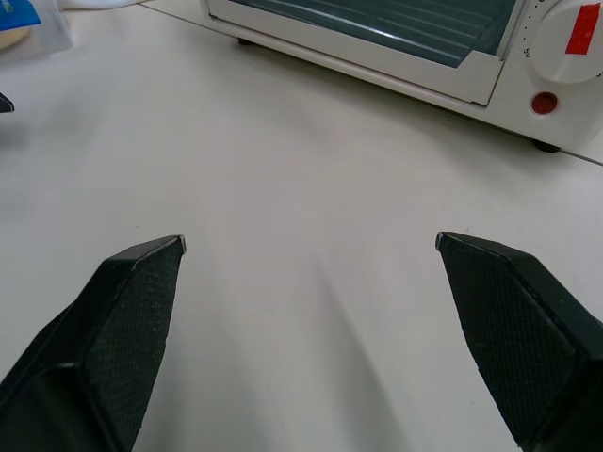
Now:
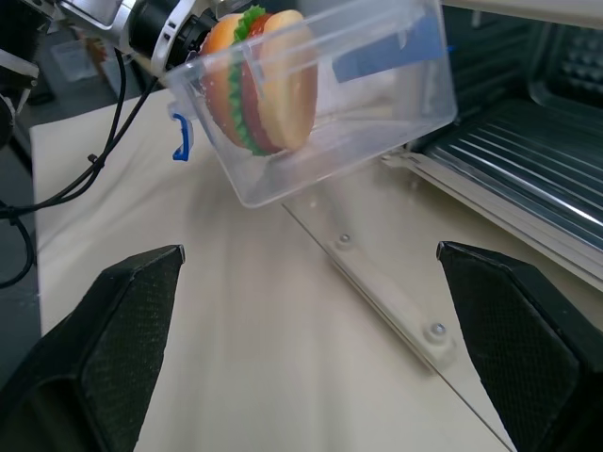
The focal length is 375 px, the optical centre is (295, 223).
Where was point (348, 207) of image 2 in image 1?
[162, 88]
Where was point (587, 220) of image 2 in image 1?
[402, 43]
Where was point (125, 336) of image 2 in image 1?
on the gripper
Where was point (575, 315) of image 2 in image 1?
on the gripper
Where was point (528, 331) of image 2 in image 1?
on the gripper
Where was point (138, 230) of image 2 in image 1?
out of view
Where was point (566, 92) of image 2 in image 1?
out of view
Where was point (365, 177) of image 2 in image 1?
[182, 59]
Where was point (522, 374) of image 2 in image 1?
on the gripper
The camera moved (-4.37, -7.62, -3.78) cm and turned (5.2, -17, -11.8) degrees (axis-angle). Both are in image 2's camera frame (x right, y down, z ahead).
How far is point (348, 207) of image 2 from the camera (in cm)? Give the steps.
Same point in image 1: (162, 88)
Lens distortion: small
Without the rotation = (162, 88) rotated by (-5.2, 17, 11.8) degrees = (304, 119)
Parallax in y = 119 - 207 = -88 px
Pixels from centre = 119 - 223 = -104 px
Depth = (focal length × move down - pixels from centre × move ahead) / parallax = (375 × (-7.62) - (-104) × (-3.78)) / (-88) = (-2857.5 - 393.12) / (-88) = -3250.62 / (-88) = 36.9 cm
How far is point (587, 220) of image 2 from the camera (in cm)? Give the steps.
Same point in image 1: (402, 43)
Lens distortion: small
Without the rotation = (402, 43) rotated by (-5.2, 17, 11.8) degrees = (568, 99)
Parallax in y = 99 - 220 = -121 px
Pixels from centre = 99 - 223 = -124 px
Depth = (focal length × move down - pixels from centre × move ahead) / parallax = (375 × (-7.62) - (-124) × (-3.78)) / (-121) = (-2857.5 - 468.72) / (-121) = -3326.22 / (-121) = 27.5 cm
